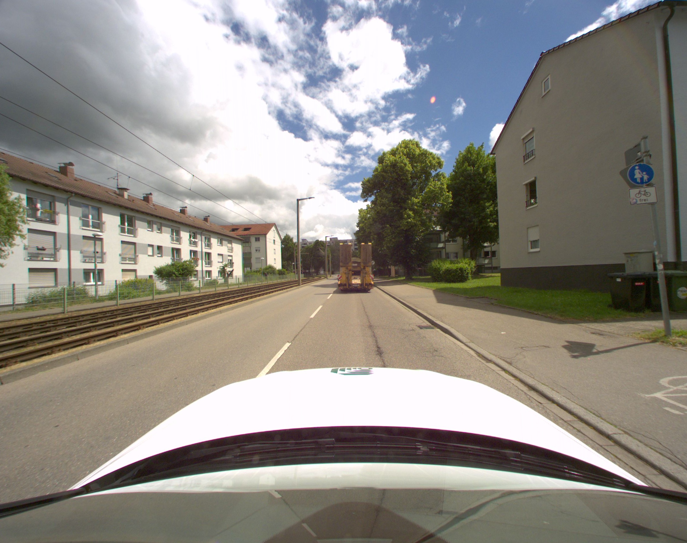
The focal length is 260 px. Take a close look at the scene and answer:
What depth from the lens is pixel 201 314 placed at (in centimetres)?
974

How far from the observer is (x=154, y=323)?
8.69 metres

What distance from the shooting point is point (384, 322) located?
25.3 ft

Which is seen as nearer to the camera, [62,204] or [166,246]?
[62,204]

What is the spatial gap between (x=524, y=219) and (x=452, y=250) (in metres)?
27.6

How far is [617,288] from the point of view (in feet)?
23.0

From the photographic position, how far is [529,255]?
1475 cm

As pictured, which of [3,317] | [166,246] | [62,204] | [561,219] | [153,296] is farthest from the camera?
[166,246]

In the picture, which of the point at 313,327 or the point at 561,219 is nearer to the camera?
the point at 313,327

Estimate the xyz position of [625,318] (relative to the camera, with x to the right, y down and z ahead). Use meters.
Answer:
(6.75, 1.16, 6.27)

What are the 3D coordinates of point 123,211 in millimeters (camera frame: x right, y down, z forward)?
(-22254, -5734, 25387)

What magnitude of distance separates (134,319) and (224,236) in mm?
38074

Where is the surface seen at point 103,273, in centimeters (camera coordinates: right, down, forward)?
(-2216, 32, 2327)

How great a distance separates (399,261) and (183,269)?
2372 centimetres

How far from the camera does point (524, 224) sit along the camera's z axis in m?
15.1

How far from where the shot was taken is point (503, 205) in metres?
17.2

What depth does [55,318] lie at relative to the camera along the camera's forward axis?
34.5ft

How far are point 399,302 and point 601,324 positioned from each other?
23.8ft

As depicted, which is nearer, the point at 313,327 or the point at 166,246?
the point at 313,327

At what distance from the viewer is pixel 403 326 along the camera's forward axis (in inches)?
277

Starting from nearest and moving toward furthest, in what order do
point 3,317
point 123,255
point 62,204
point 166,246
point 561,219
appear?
point 3,317, point 561,219, point 62,204, point 123,255, point 166,246

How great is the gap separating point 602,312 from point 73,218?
3276cm

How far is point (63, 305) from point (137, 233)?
16195mm
